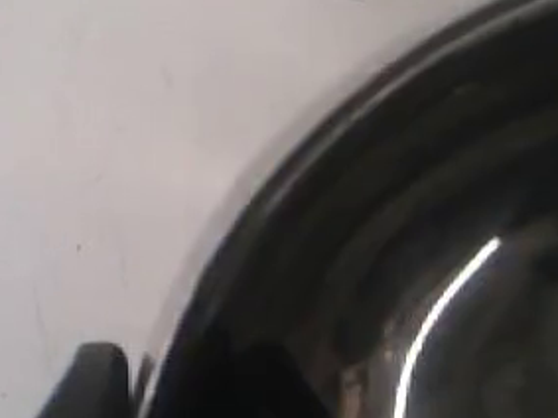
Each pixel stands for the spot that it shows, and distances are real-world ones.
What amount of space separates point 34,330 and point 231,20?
6.1cm

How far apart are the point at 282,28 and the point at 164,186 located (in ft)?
0.11

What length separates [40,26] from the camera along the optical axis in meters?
0.16

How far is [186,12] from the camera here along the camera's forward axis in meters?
0.16

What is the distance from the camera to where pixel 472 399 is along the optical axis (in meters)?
0.13

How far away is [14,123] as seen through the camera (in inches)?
6.20

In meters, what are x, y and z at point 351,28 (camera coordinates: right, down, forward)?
(0.012, -0.030, 0.162)

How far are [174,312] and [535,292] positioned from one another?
58 millimetres

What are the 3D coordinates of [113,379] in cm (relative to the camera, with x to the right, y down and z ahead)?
(-1.8, 1.8, 10.3)

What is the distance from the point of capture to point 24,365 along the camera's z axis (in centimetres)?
16.1

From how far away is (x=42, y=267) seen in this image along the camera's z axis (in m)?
0.16

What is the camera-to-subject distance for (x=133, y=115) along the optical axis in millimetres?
159

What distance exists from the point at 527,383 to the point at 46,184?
0.261ft

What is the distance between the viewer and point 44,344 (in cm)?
16.1

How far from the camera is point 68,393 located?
10.0cm

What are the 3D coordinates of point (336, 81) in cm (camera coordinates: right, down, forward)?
(0.9, -2.1, 16.2)
